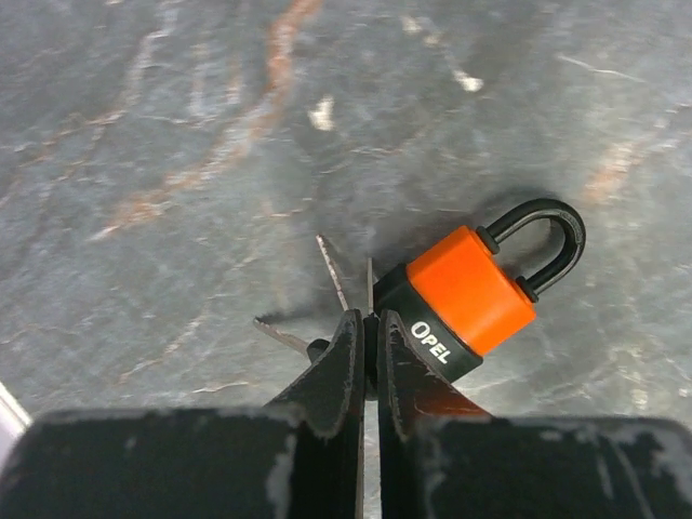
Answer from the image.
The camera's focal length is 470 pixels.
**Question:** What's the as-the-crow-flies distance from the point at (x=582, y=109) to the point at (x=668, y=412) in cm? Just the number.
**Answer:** 13.9

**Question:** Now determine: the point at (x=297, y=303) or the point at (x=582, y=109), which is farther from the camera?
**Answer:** point at (x=297, y=303)

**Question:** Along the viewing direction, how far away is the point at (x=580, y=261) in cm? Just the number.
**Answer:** 16.5

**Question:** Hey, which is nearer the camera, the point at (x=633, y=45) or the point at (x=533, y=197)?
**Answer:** point at (x=633, y=45)

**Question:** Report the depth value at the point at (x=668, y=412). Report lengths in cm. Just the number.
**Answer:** 19.0

